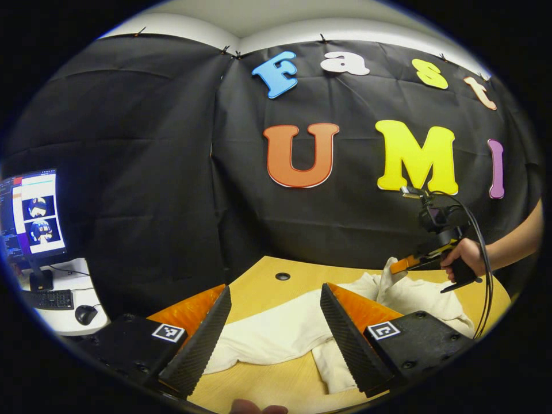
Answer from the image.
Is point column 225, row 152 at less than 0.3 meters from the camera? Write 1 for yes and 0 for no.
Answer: 0
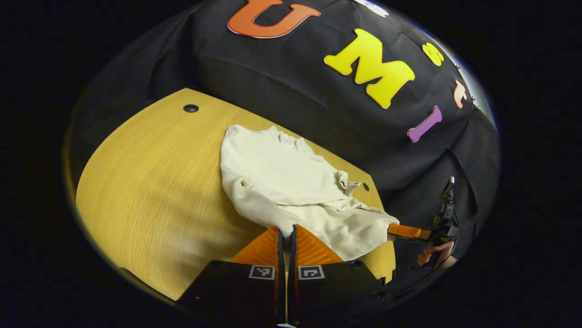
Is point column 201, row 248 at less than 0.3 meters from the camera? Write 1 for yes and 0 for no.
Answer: 1
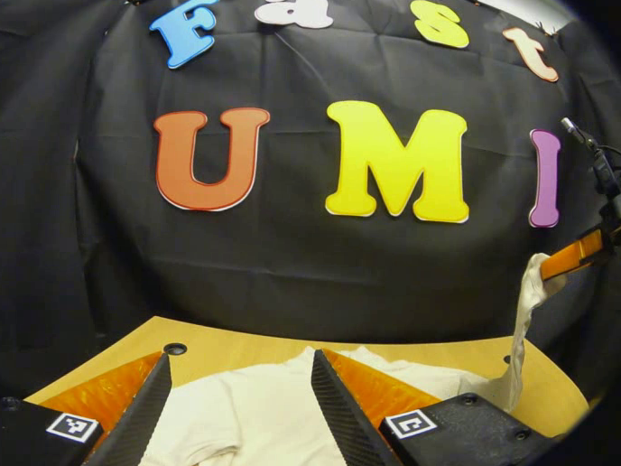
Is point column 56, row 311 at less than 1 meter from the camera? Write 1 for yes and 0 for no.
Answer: 1
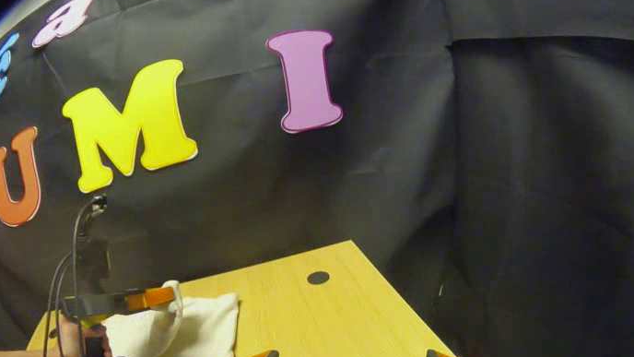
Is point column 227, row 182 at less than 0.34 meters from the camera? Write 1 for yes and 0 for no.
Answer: 0
